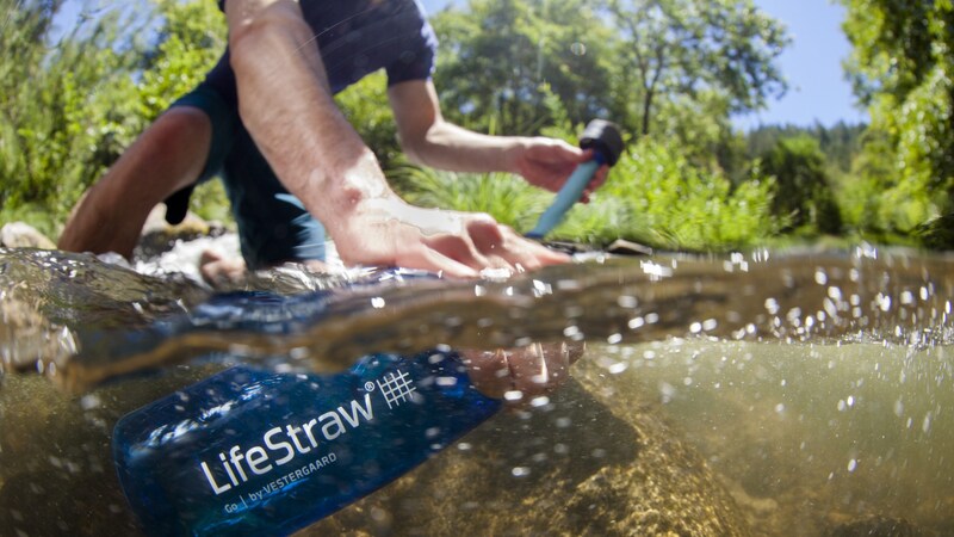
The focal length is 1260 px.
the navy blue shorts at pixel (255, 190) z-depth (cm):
184.1
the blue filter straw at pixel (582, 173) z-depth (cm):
177.6
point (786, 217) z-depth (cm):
172.0
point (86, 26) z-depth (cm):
197.5
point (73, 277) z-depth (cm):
189.2
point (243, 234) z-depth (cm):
187.0
